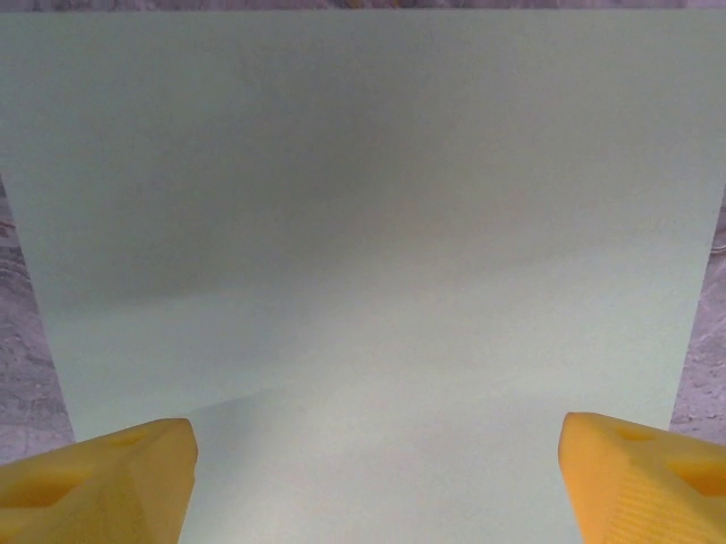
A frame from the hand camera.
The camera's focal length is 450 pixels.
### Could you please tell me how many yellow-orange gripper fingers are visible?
There are two yellow-orange gripper fingers visible.

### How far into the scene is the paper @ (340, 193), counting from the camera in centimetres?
~12.0 cm

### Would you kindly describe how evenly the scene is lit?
Unevenly, with soft shadows

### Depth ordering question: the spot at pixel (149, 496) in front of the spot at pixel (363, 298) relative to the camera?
yes

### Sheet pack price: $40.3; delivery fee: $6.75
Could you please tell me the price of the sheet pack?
$40.3

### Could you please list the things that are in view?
A plain pale sheet, a marbled surface beneath it, and yellow-orange gripper fingers are in view.

